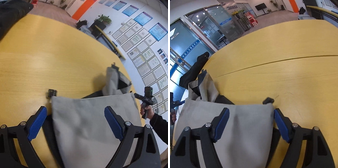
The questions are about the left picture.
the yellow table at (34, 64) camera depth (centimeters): 16.3
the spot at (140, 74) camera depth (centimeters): 160.3
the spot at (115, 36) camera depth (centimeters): 207.4
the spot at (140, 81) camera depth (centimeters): 159.2
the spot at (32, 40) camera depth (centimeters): 19.2
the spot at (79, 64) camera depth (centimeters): 27.9
